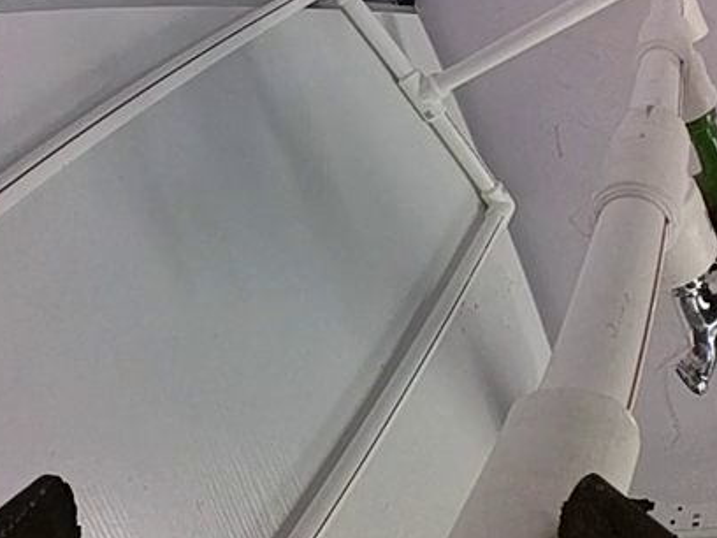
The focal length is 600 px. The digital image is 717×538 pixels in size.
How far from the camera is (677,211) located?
0.181 m

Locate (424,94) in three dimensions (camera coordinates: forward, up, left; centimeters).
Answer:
(71.6, 21.5, -8.3)

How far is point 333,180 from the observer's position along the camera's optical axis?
24.53 inches

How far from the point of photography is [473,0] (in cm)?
79.4

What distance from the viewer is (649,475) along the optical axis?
80.3cm

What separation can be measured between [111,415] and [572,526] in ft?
1.305

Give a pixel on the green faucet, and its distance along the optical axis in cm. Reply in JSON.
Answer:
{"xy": [710, 157], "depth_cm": 30.5}

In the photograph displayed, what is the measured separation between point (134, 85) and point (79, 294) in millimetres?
189

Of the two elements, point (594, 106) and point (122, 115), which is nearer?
point (122, 115)

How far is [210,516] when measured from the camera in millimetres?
451

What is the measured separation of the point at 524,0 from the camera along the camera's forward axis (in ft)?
2.442

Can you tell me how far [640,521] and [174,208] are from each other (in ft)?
1.538

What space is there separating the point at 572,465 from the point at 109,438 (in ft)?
1.277

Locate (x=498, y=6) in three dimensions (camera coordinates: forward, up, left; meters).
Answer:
(0.772, 0.365, -0.202)

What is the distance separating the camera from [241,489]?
18.74 inches

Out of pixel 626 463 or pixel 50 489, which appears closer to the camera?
pixel 50 489

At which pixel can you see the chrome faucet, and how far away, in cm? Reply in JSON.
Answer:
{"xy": [705, 326], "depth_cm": 24.2}

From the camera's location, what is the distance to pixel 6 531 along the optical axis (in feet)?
0.236

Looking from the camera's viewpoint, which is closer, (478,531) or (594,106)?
(478,531)
